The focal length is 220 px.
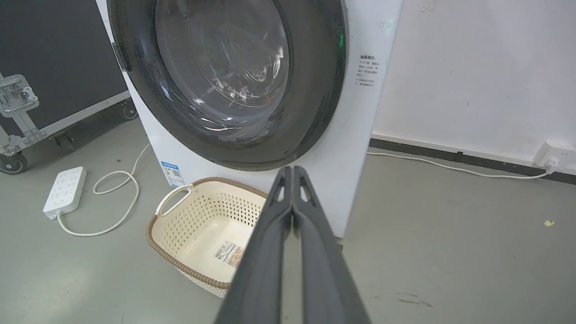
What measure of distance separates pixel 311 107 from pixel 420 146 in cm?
76.3

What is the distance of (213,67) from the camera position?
0.480 m

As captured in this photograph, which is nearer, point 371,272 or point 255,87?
point 255,87

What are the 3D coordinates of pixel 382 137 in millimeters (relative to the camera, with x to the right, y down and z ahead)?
(419, -100, 961)

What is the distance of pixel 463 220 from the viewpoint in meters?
0.681

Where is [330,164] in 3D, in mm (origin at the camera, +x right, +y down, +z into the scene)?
(95, 10, 474)

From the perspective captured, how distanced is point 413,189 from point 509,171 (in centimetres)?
43.6

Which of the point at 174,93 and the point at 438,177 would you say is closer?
the point at 174,93

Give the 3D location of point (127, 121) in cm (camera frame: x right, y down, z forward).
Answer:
(-94.1, -23.1, 127.8)

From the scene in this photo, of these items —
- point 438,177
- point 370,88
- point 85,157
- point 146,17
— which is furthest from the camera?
point 85,157

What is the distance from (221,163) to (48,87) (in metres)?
0.912

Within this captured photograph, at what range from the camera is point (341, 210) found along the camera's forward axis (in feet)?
1.781

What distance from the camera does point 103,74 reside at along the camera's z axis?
1.040 m

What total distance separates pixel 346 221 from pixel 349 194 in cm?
9.7

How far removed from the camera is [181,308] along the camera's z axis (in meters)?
0.498

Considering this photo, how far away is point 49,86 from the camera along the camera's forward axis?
33.19 inches

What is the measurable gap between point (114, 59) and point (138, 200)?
79.1cm

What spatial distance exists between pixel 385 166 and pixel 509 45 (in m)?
0.546

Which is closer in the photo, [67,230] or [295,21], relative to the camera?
[295,21]

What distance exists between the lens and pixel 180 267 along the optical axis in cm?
42.1

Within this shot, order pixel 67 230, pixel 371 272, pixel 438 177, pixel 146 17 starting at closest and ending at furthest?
1. pixel 146 17
2. pixel 371 272
3. pixel 67 230
4. pixel 438 177

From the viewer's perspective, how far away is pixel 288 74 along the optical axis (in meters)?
0.372

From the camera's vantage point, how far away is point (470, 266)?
0.564 meters
